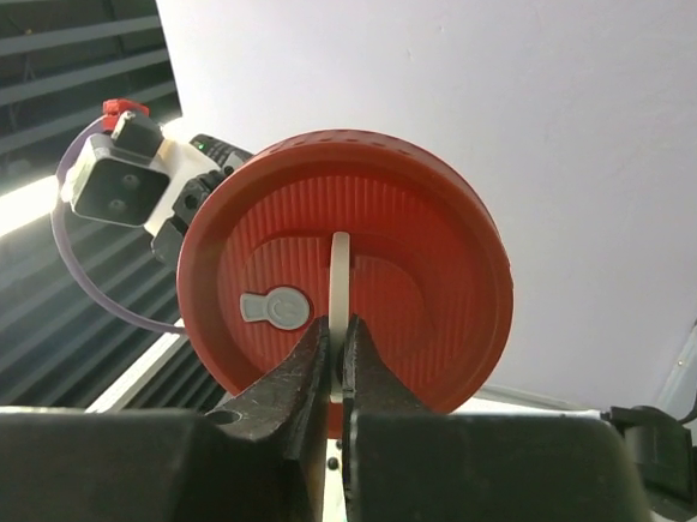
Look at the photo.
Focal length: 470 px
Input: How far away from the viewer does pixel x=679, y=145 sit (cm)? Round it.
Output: about 56 centimetres
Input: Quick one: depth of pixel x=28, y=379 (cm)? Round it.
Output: about 225 centimetres
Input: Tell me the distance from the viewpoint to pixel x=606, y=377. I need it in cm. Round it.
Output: about 77 centimetres
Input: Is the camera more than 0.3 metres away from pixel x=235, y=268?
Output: nope
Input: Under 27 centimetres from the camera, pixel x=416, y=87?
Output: nope
